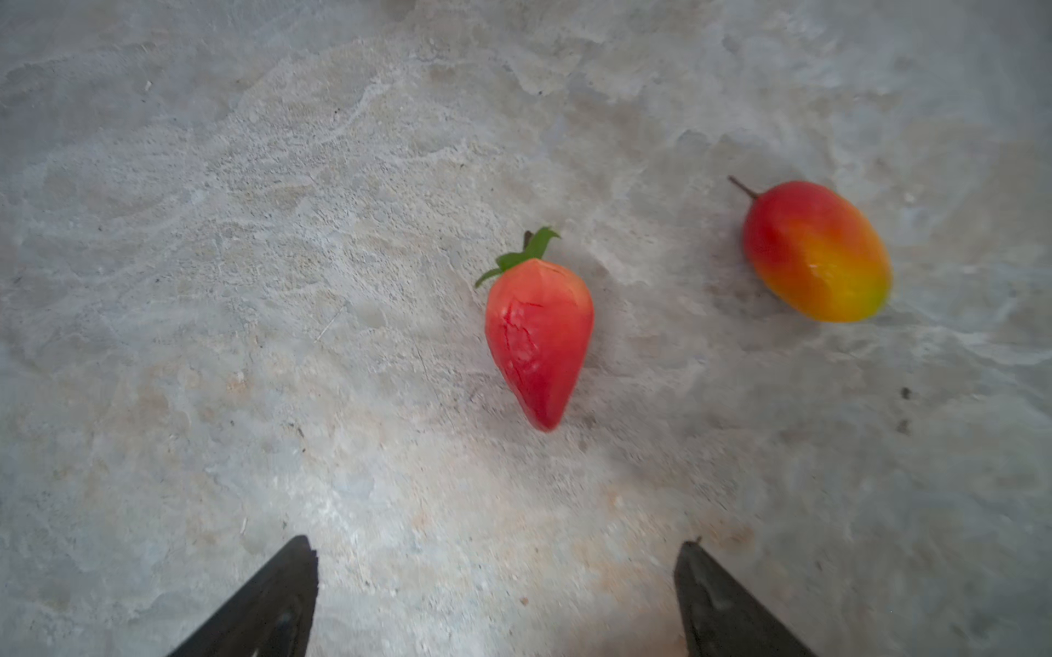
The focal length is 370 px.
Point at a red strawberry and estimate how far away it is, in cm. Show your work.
Pixel: (538, 306)
Endpoints: (493, 356), (592, 302)
Size in pixels = sqrt((592 - 493)**2 + (356 - 302)**2) = 113 px
Physical size ~ 4.8 cm
Depth = focal length * physical size / size in pixels = 370 * 4.8 / 113 = 15.7 cm
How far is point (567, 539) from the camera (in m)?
0.189
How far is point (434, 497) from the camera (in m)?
0.187
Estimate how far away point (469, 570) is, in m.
0.185
